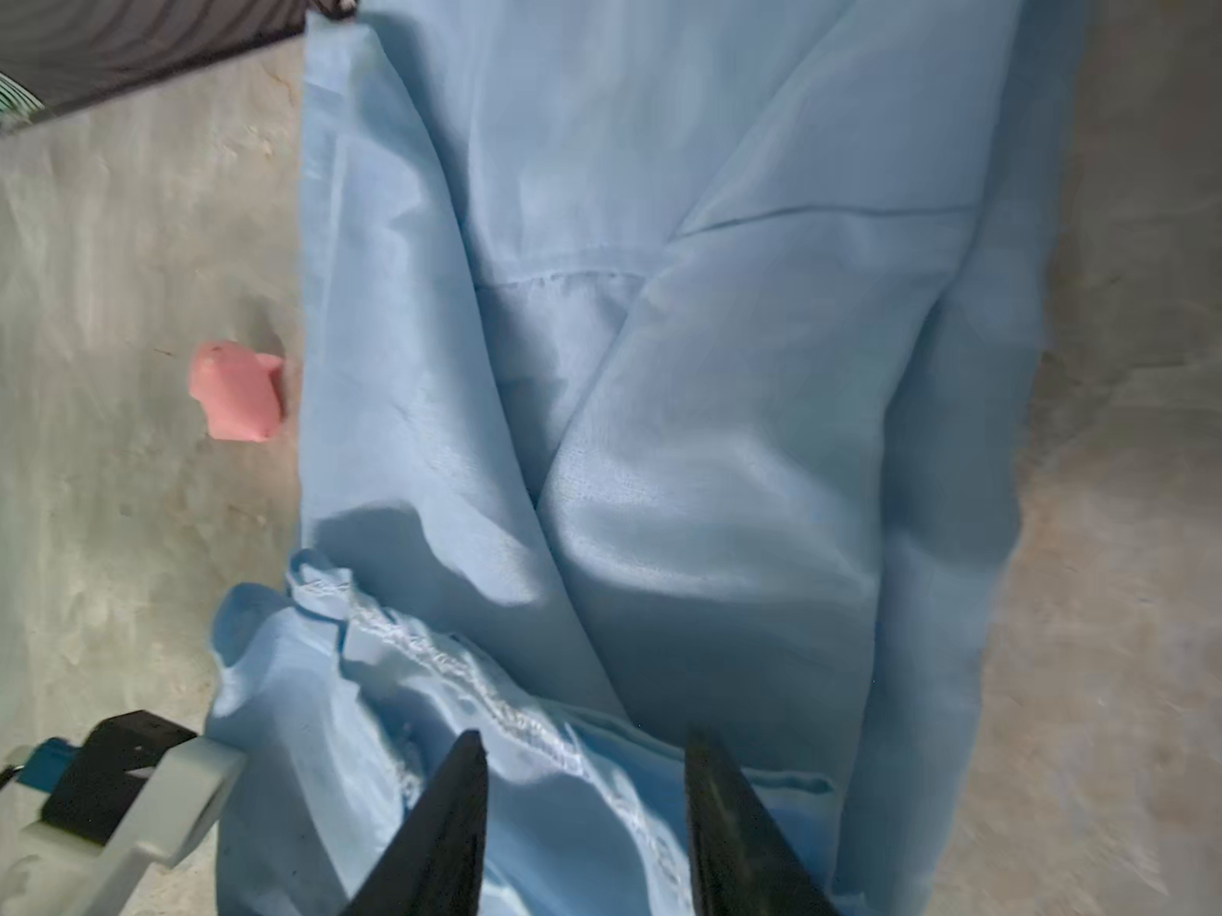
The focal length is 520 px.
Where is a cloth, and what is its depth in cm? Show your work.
Position in the image: (678, 235)
Endpoints: (299, 419), (1016, 512)
Apparent size = √((1016 - 299)² + (512 - 419)²) = 723 px
Real size ≈ 22.5 cm
Distance from the camera = focal length · real size / apparent size = 520 · 22.5 / 723 = 16.2 cm
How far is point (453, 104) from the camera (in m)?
0.19
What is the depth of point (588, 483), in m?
0.15
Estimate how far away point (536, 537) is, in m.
0.16
